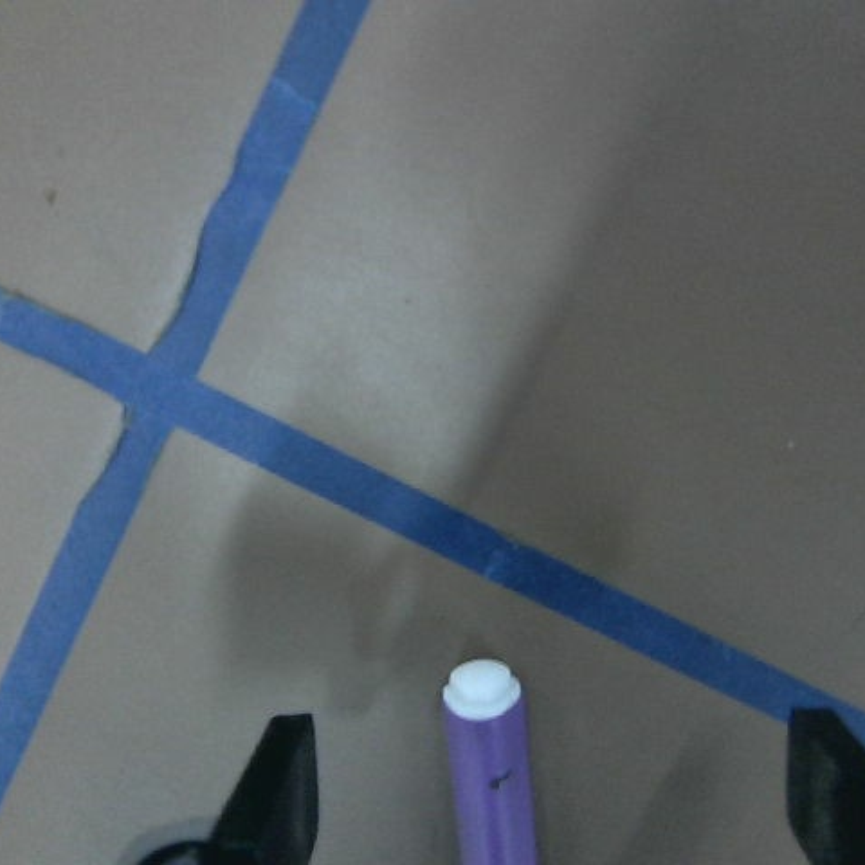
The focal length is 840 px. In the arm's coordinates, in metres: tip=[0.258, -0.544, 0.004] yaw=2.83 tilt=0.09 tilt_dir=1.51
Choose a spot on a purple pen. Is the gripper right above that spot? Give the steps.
Purple pen: at (483, 698)
Where the gripper would land: (542, 706)
Gap right in the picture ≈ -0.012 m
Gap up in the picture ≈ 0.008 m
Picture right, in the arm's axes = (cos(yaw), sin(yaw)) = (cos(2.83), sin(2.83)) = (-0.952, 0.307)
Picture up, in the arm's axes = (-sin(yaw), cos(yaw)) = (-0.307, -0.952)
Move = gap right * picture right + gap up * picture up = -0.012 * (-0.952, 0.307) + 0.008 * (-0.307, -0.952) = (0.009, -0.011) m
Target = tip + move = (0.258, -0.544) + (0.009, -0.011) = (0.267, -0.555) m
Length of the move = sqrt(0.009^2 + (-0.011)^2) = 0.014 m
Lined up (within 0.02 m)? 0.014 < 0.02, so yes
